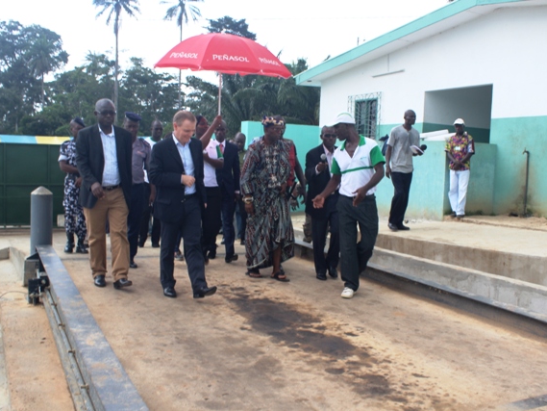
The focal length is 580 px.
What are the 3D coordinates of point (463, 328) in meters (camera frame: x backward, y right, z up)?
(-5.03, 1.64, -1.06)

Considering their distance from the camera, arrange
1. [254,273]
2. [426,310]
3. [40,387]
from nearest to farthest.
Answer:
1. [40,387]
2. [426,310]
3. [254,273]

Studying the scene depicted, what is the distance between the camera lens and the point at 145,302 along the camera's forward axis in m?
5.56

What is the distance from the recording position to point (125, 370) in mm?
3839

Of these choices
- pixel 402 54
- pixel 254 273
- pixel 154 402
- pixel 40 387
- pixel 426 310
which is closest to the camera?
pixel 154 402

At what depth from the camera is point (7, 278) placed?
32.5 ft

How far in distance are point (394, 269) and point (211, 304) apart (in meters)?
3.17

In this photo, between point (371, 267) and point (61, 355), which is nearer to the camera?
point (61, 355)

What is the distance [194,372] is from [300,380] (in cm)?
70

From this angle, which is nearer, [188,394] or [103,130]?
[188,394]

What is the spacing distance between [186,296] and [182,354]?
1.67 metres

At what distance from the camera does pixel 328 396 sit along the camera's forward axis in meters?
3.53

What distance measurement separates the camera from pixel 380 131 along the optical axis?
1465 centimetres

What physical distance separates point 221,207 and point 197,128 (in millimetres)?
1113

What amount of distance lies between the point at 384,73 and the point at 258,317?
34.7 ft

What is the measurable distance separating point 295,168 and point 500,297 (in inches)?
104

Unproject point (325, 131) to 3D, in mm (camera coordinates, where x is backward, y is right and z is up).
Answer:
(-6822, 607, 866)

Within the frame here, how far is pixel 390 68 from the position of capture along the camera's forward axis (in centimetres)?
1425

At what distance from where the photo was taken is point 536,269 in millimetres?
7157

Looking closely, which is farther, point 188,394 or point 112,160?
point 112,160

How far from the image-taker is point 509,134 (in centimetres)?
1136

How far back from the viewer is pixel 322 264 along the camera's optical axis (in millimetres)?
6853

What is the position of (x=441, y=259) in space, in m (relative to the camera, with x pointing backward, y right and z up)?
(-8.42, 2.43, -0.78)
